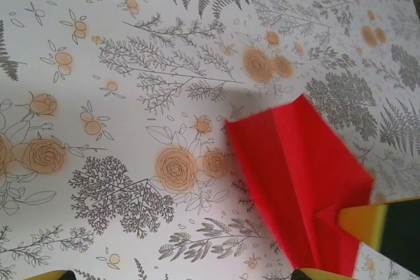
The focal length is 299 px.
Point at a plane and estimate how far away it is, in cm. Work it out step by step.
Location: (290, 181)
Opposite edges: (267, 109), (354, 263)
Size in pixels = sqrt((354 - 267)^2 + (263 - 109)^2) = 177 px
Real size: about 14.1 cm
Distance from the camera = focal length * real size / size in pixels = 299 * 14.1 / 177 = 23.8 cm
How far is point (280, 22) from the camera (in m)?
0.384
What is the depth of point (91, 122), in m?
0.236
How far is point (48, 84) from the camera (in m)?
0.228
